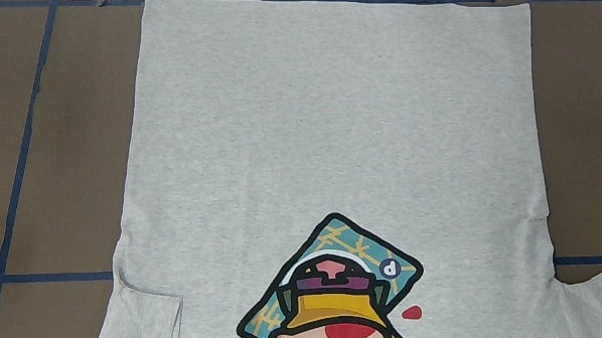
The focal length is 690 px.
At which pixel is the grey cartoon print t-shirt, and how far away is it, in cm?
(337, 300), 81.1 cm
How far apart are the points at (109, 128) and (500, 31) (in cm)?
54.5
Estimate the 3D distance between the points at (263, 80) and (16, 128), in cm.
31.7
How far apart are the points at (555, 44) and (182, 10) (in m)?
0.53
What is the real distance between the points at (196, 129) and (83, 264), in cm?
21.4
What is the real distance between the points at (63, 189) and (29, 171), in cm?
5.5
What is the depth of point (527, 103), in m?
0.94
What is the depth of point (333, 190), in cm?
87.4
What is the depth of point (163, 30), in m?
0.96
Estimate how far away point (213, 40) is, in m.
0.96
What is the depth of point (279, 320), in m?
0.80
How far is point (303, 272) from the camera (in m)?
0.82
